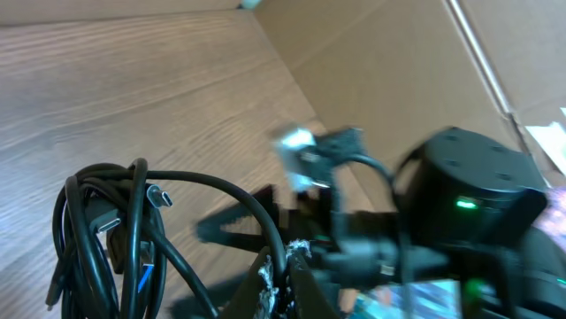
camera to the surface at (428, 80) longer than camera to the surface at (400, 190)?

yep

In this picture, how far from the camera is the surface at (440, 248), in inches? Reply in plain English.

Along the camera's viewing axis, the surface at (440, 248) is 8.2 inches out.

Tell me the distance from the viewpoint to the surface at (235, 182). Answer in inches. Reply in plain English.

The surface at (235, 182) appears at a camera distance of 23.1 inches.

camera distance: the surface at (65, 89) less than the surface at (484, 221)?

nope

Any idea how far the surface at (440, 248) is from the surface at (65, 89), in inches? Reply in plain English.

As the crow flies, the surface at (440, 248) to the surface at (65, 89) is 20.3 inches.

